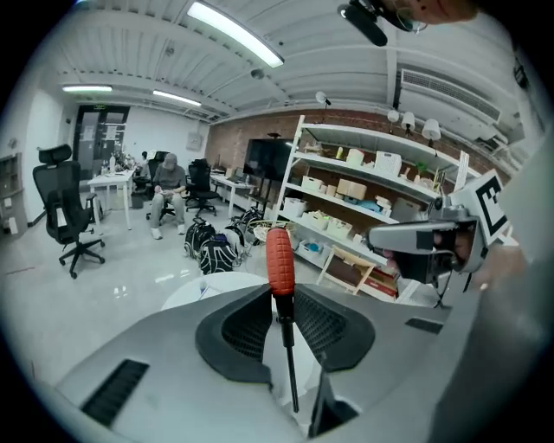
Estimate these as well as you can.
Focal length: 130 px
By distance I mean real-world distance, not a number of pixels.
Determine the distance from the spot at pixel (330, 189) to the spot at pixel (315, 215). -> Estimated: 0.35 metres.
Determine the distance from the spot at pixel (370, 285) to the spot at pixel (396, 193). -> Estimated: 1.22 metres.
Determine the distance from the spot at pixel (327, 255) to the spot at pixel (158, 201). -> Estimated: 2.23 metres.
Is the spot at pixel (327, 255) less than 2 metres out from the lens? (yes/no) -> Yes
